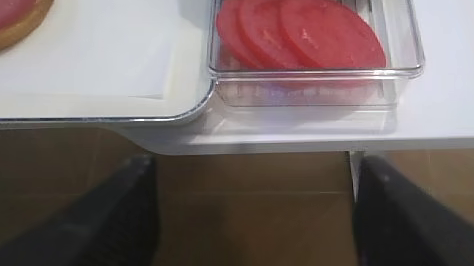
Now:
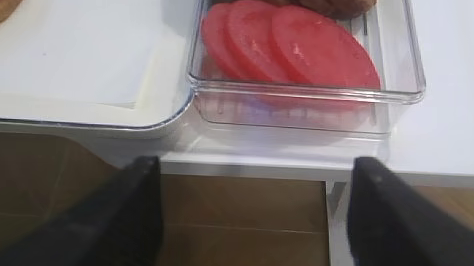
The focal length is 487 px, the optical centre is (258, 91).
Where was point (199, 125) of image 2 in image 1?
[222, 109]
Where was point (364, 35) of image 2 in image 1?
[369, 12]
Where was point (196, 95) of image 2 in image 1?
[217, 84]
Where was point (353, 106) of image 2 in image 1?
[361, 82]
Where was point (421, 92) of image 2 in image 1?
[421, 67]
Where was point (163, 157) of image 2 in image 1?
[192, 141]
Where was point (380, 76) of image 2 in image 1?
[385, 51]
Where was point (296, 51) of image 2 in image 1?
[304, 36]
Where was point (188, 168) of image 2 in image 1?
[216, 149]
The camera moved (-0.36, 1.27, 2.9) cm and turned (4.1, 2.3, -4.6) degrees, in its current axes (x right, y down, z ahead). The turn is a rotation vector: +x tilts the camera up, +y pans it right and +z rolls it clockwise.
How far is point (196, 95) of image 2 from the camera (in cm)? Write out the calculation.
Same point in image 1: (217, 84)
Lens distortion: small
Without the rotation = (217, 84) rotated by (-4.1, -2.3, 4.6) degrees = (196, 115)
Shift in y = 115 - 95 = 20 px
Pixels from centre = 115 - 91 = 24 px
Depth = (focal length * move down - pixels from centre * move ahead) / shift = (487 * 1.27 - 24 * 2.9) / 20 = (618.49 - 69.6) / 20 = 548.89 / 20 = 27.4 cm
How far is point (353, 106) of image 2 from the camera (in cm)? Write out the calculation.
Same point in image 1: (361, 82)
Lens distortion: small
Without the rotation = (361, 82) rotated by (-4.1, -2.3, 4.6) degrees = (340, 124)
Shift in y = 124 - 106 = 18 px
Pixels from centre = 124 - 91 = 33 px
Depth = (focal length * move down - pixels from centre * move ahead) / shift = (487 * 1.27 - 33 * 2.9) / 18 = (618.49 - 95.7) / 18 = 522.79 / 18 = 29.0 cm
